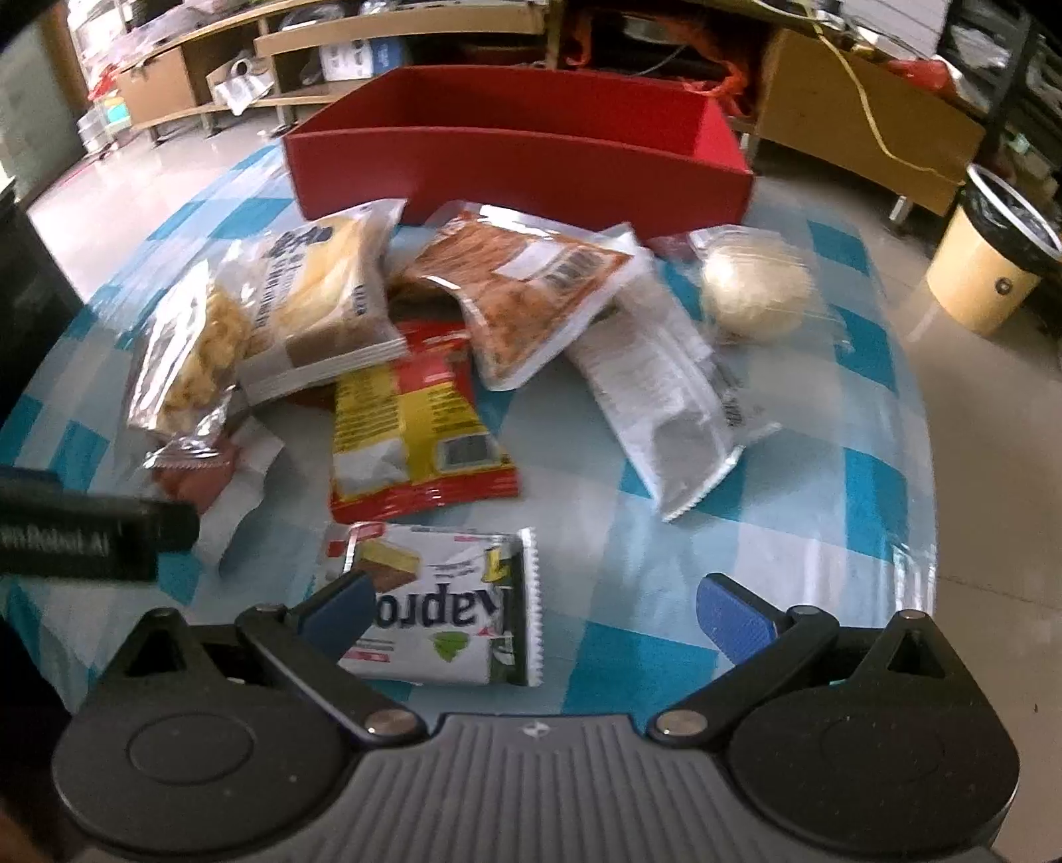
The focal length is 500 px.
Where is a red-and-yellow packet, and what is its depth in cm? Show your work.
Location: (411, 441)
Edges: (400, 359), (427, 509)
Size in pixels = √((427 − 400)² + (509 − 359)²) = 152 px
Physical size ≈ 6.2 cm
Distance = focal length × physical size ÷ size in pixels = 500 × 6.2 ÷ 152 = 20.4 cm
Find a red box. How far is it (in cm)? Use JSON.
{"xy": [591, 151], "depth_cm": 22.4}
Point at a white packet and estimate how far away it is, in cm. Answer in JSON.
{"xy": [683, 421], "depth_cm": 19.7}
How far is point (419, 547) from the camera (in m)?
0.174
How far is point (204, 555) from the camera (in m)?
0.177
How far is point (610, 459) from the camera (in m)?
0.211
